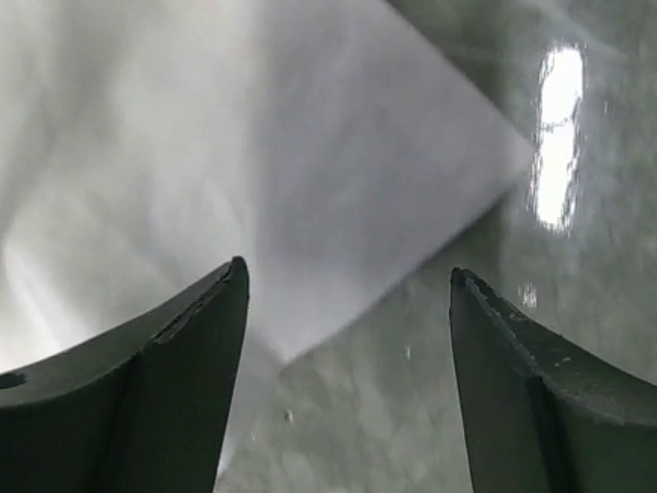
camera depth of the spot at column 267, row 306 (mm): 176
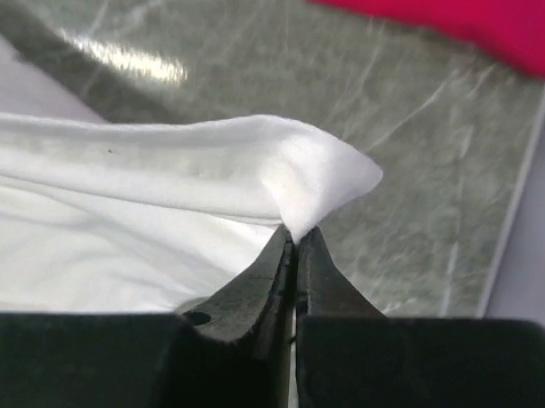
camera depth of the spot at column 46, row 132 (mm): 224
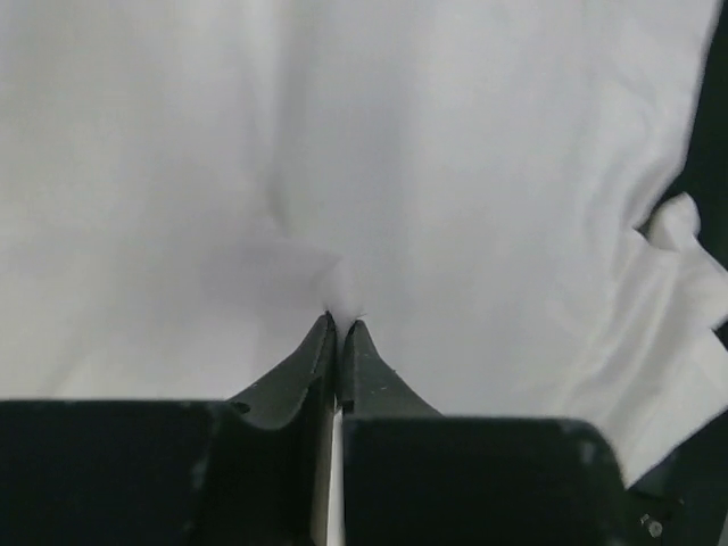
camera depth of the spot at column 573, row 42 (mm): 234
